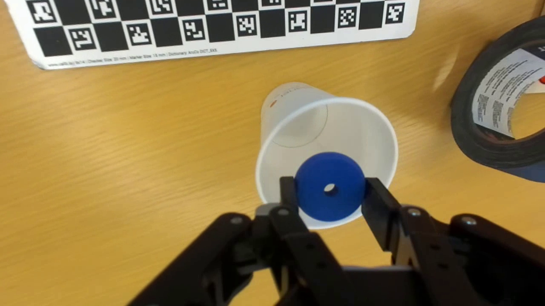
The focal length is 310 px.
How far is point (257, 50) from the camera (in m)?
0.25
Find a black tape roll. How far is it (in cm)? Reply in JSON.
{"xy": [464, 106], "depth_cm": 27.8}
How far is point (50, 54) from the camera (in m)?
0.23
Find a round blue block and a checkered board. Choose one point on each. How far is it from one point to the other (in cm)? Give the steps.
Round blue block: at (330, 168), depth ≈ 16.2 cm
Checkered board: at (255, 44), depth ≈ 24.8 cm
Offset in the image plane ≈ 10.4 cm
Depth offset = 24.8 − 16.2 = 8.6 cm
Straight-line distance = √(offset in the image plane² + depth offset²) = √(10.4² + 8.6²) = 13.5 cm
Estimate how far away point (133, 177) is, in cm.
29.1
